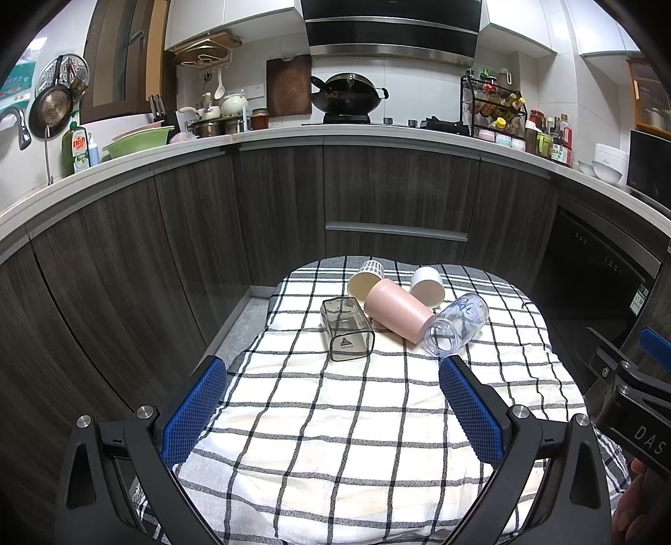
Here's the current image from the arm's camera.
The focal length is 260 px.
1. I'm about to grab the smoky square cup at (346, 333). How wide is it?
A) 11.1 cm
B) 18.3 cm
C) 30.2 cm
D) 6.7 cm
D
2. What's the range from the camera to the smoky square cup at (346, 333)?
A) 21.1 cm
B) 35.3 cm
B
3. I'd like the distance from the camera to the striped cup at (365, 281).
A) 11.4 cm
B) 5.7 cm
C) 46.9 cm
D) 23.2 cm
C
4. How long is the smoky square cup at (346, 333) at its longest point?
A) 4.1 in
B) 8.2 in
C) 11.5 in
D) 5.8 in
A
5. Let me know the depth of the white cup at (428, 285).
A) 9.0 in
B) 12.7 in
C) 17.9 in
C
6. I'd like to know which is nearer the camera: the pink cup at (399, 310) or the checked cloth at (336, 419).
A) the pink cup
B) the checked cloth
B
